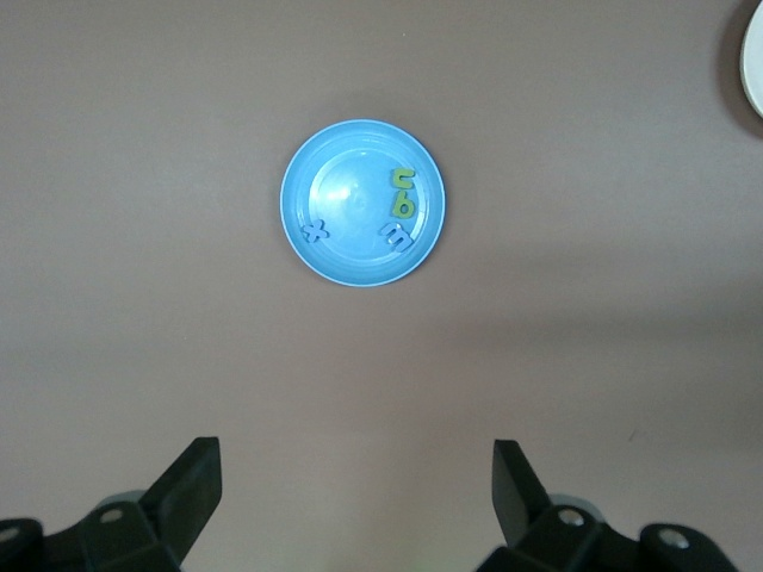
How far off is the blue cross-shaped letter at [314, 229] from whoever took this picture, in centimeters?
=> 57.7
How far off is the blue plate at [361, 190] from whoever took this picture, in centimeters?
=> 57.3
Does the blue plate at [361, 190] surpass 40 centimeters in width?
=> No
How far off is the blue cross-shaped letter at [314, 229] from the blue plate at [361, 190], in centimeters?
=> 7.7
